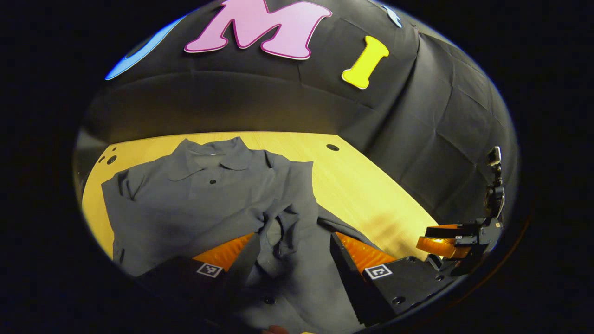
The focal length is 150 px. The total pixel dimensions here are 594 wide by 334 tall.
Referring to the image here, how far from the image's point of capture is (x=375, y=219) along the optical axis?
0.310 m

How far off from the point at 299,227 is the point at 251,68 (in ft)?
1.473

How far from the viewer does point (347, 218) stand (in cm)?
29.6

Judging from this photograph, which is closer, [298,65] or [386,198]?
[298,65]

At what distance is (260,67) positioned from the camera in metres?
0.310

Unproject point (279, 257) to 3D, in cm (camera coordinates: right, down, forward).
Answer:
(-2.4, 14.0, 17.7)

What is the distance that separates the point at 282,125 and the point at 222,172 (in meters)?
0.323

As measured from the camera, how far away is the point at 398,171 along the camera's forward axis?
60.7cm

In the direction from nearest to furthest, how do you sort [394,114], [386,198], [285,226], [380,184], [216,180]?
[285,226], [216,180], [386,198], [380,184], [394,114]

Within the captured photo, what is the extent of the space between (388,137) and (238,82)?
0.671 meters

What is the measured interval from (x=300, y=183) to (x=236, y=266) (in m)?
0.267

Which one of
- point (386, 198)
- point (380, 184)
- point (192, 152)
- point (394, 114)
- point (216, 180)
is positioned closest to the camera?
point (216, 180)

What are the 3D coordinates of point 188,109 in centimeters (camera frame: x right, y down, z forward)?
(-32.3, -21.0, 32.5)

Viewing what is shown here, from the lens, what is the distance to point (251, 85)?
0.350 metres

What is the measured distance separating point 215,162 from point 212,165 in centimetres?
1.4

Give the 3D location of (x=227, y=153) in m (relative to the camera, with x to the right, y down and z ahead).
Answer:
(-0.181, -0.052, 0.361)

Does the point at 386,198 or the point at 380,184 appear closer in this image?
the point at 386,198

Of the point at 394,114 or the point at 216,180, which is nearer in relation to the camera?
the point at 216,180

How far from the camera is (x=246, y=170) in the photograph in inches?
13.42

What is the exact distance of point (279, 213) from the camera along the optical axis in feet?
0.832

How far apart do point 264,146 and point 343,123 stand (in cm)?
39.6

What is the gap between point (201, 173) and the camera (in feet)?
0.941

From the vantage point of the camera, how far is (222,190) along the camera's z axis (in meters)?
0.257
